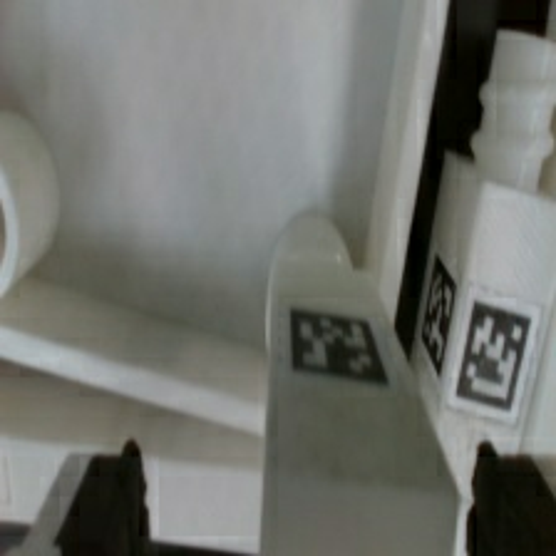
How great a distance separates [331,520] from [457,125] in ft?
0.379

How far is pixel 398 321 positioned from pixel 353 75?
2.33 inches

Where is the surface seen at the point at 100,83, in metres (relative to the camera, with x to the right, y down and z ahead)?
(-0.066, -0.039, 0.142)

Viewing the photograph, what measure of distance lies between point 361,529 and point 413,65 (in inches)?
3.37

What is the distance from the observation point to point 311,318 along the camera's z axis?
96 mm

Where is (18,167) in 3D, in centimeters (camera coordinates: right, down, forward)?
(-8.5, -1.9, 12.7)

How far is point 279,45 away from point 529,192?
8.7 centimetres

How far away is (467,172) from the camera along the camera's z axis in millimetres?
133

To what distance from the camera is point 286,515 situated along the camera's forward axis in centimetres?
6.1

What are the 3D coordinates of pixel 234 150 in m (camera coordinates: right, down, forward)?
(-0.018, -0.026, 0.147)

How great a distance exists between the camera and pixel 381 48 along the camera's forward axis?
0.460 ft

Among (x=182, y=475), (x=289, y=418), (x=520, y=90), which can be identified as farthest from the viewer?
(x=182, y=475)

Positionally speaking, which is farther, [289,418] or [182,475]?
[182,475]

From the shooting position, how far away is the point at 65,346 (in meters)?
0.135

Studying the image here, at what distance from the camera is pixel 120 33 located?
0.139 meters

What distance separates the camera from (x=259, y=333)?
160 mm

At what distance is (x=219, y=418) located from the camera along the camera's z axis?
13.8 centimetres

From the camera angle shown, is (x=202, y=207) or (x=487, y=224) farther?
(x=202, y=207)

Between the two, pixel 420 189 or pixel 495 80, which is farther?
pixel 420 189

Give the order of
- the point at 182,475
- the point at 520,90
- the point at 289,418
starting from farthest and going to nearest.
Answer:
the point at 182,475
the point at 520,90
the point at 289,418

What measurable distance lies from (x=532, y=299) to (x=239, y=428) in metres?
0.101

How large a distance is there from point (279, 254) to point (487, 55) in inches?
3.35

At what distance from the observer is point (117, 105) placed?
0.144 meters
